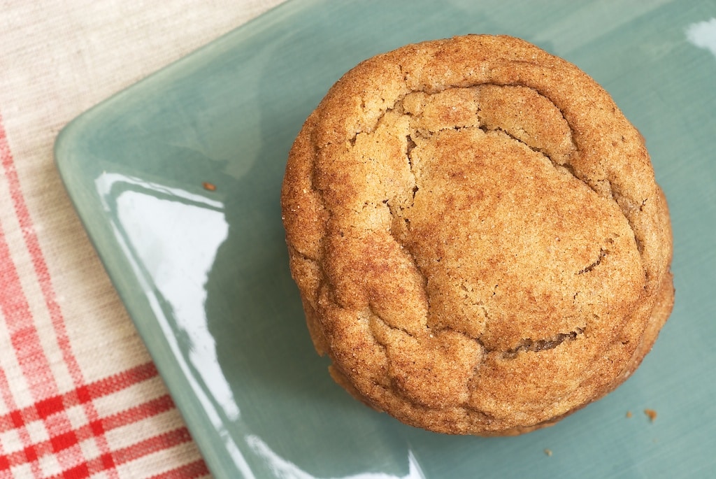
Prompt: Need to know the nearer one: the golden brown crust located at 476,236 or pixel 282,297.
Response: The golden brown crust located at 476,236, by the look of it.

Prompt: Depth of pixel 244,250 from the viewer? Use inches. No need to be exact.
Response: 10 inches or so.

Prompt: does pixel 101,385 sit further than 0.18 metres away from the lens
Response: yep

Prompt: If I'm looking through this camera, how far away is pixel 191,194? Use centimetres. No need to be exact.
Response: It's roughly 26 centimetres from the lens.

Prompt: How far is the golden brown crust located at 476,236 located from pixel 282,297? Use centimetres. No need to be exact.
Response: Close to 8 centimetres.

